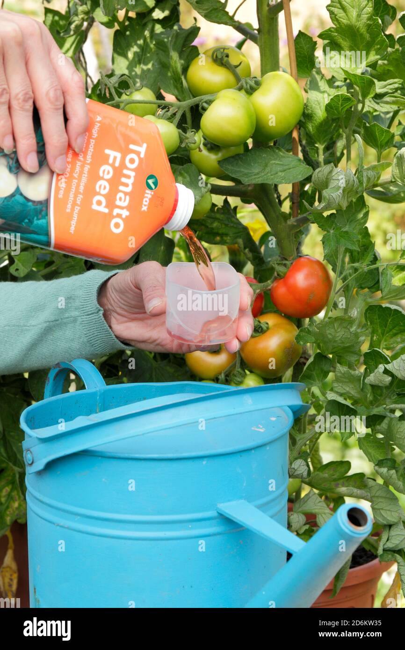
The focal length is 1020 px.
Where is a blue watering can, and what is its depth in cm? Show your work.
Pixel: (169, 497)
Opposite edges: (28, 468), (361, 539)
Apparent size = √((361 - 28)² + (539 - 468)²) = 340 px
True size ≈ 24.8 cm
Distance from the camera = focal length · true size / apparent size = 1020 · 24.8 / 340 = 74.4 cm
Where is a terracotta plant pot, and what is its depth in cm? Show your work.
Pixel: (352, 584)
Opposite edges: (287, 506), (374, 598)
Apparent size = √((374 - 287)² + (598 - 506)²) = 127 px
True size ≈ 12.8 cm
Distance from the camera = focal length · true size / apparent size = 1020 · 12.8 / 127 = 102.8 cm
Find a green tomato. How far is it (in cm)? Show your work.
Pixel: (276, 106)
Opposite edges: (267, 141), (284, 72)
Apparent size = √((284 - 267)² + (141 - 72)²) = 71 px
True size ≈ 6.3 cm
Distance from the camera = focal length · true size / apparent size = 1020 · 6.3 / 71 = 90.5 cm
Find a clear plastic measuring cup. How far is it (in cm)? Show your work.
Pixel: (201, 304)
Opposite edges: (186, 262), (216, 343)
Apparent size = √((216 - 186)² + (343 - 262)²) = 86 px
True size ≈ 7.3 cm
Distance from the camera = focal length · true size / apparent size = 1020 · 7.3 / 86 = 86.6 cm
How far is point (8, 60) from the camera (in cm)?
74.3
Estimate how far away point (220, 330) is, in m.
0.880
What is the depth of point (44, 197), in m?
0.799
